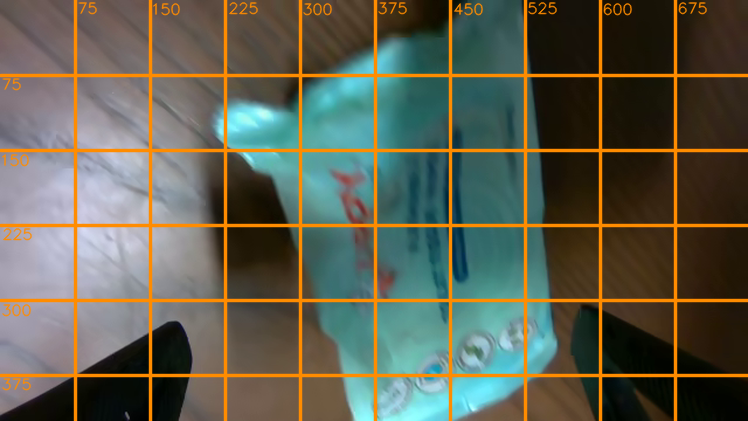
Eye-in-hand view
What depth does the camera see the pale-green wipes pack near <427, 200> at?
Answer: 10.3cm
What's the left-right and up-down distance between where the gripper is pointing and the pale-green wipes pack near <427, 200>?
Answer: right: 1.5cm and up: 3.1cm
